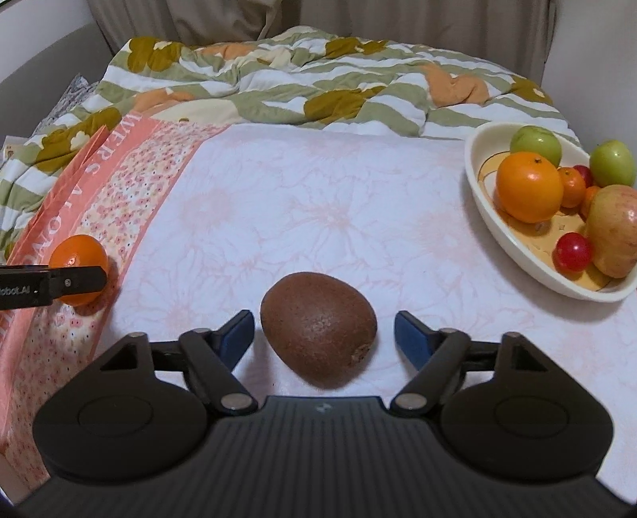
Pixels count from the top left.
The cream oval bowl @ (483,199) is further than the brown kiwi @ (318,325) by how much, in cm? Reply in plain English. Around 5.9 centimetres, I think.
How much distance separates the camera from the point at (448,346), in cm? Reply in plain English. Around 8.2 centimetres.
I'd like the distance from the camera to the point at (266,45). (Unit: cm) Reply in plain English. Maybe 91.7 centimetres.
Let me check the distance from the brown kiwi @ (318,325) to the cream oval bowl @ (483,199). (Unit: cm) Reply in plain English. Looks like 14.0 centimetres.
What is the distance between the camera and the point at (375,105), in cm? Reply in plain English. 56.0 centimetres, roughly.
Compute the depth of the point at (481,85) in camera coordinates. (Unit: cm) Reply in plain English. Close to 67.7 centimetres.
